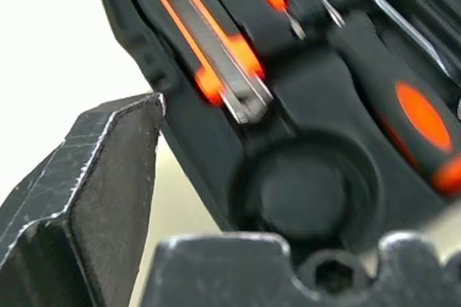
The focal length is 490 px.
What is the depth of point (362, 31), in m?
0.21
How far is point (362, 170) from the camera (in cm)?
18.3
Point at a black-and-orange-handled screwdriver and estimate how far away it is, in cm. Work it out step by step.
Location: (182, 6)
Opposite edges: (173, 49), (226, 14)
Apparent size = √((226 - 173)² + (49 - 14)²) = 64 px
Physical size ≈ 2.9 cm
Depth = focal length · physical size / apparent size = 490 · 2.9 / 64 = 22.2 cm
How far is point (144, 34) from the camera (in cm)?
23.0
